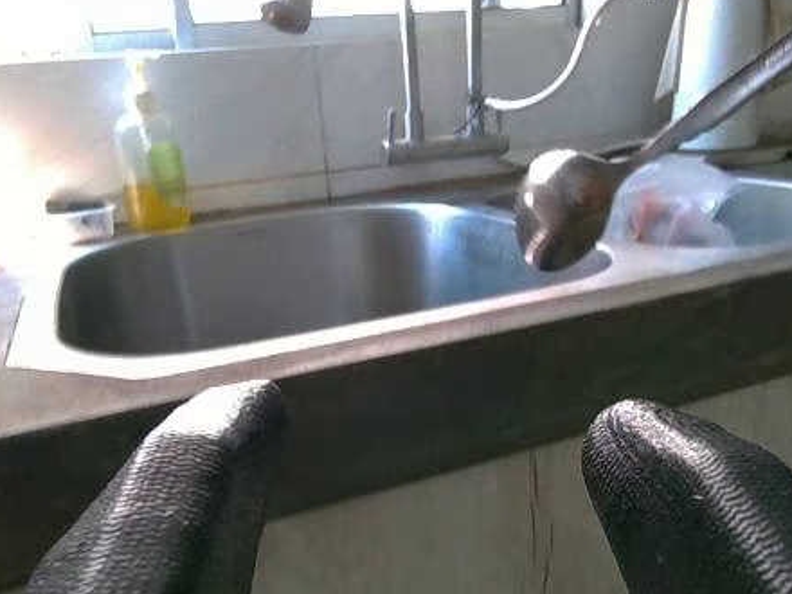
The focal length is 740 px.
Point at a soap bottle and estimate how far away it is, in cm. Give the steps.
Location: (155, 193)
Edges: (136, 55), (160, 228)
Apparent size = sqrt((160 - 136)**2 + (228 - 55)**2) = 175 px
True size ~ 18.6 cm
Distance from the camera = focal length * true size / apparent size = 740 * 18.6 / 175 = 78.7 cm
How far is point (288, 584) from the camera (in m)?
0.463
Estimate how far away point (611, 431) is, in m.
0.095
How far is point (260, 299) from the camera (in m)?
0.894
